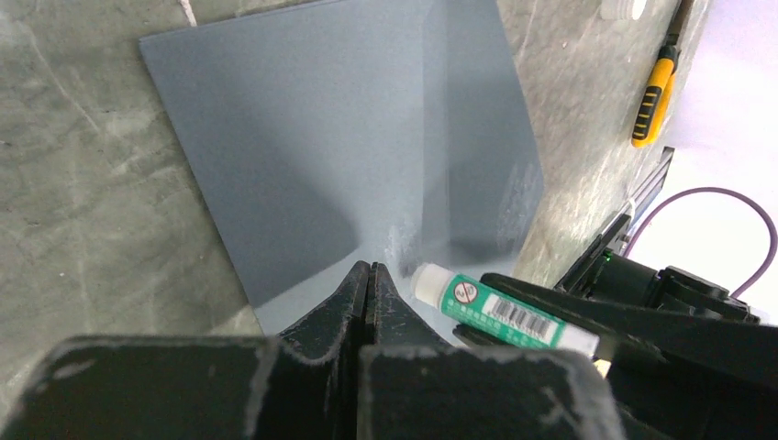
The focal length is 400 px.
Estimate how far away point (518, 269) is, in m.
0.322
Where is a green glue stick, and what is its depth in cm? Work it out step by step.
Location: (473, 302)
Endpoints: (412, 276), (590, 356)
Apparent size = √((590 − 412)² + (356 − 276)²) = 195 px
Real size ≈ 7.8 cm
Depth = focal length × real size / apparent size = 400 × 7.8 / 195 = 16.0 cm
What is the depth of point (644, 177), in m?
0.547
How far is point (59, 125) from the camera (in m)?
0.086
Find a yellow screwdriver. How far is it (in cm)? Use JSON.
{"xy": [650, 119], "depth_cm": 39.3}
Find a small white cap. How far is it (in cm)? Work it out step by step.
Location: (430, 280)
Endpoints: (421, 300), (438, 266)
Apparent size = √((438 − 421)² + (300 − 266)²) = 38 px
Real size ≈ 1.7 cm
Depth = focal length × real size / apparent size = 400 × 1.7 / 38 = 17.9 cm
